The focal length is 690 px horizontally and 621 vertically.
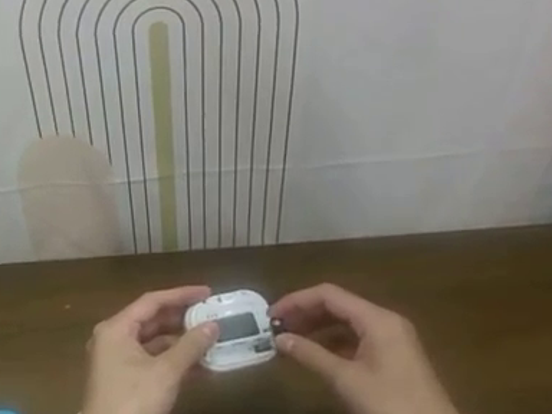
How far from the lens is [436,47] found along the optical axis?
64.7cm

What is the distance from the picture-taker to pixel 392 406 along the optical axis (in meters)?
0.460

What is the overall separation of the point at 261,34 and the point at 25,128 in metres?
0.238

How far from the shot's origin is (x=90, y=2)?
1.781ft

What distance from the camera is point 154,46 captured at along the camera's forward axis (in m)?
0.593

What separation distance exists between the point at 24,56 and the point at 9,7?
0.171ft

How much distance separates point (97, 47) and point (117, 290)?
0.307 meters

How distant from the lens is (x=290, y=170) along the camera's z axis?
720mm

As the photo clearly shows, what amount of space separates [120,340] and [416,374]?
193 millimetres

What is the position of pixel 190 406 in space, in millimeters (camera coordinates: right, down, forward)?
(-75, 190, 609)

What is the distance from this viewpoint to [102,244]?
74.9cm

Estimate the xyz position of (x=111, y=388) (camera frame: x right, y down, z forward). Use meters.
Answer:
(-0.109, 0.134, 0.457)

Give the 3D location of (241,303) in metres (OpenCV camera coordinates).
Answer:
(-0.027, 0.080, 0.537)

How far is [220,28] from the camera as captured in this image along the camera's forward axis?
592 millimetres

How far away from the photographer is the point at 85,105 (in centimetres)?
61.1

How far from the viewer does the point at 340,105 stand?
66.9 centimetres
